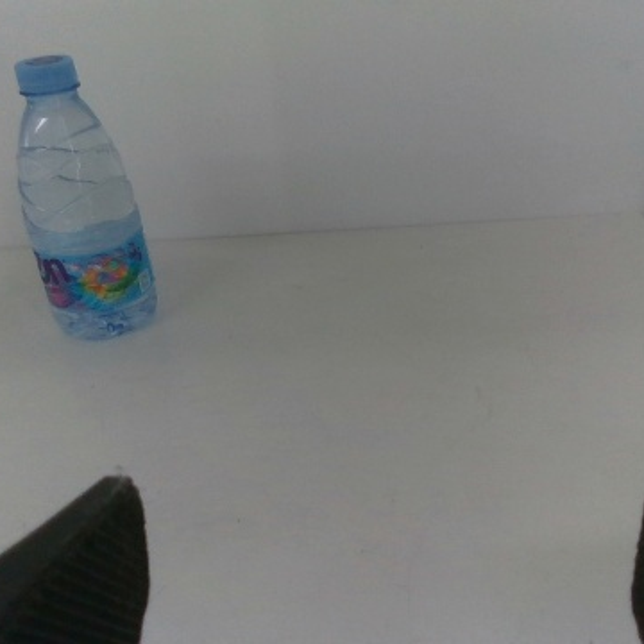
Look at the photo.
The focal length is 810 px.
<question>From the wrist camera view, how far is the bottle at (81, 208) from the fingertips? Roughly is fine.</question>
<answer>16 inches from the fingertips.</answer>
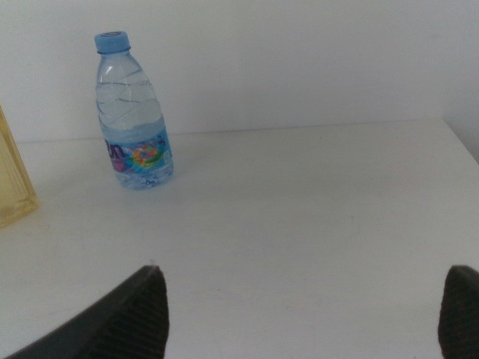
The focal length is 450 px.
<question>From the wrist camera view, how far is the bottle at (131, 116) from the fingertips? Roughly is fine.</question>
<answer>16 inches from the fingertips.</answer>
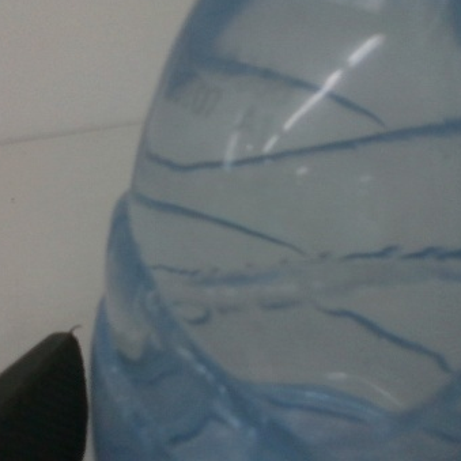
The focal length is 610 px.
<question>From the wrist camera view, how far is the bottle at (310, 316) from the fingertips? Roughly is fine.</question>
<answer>4 inches from the fingertips.</answer>
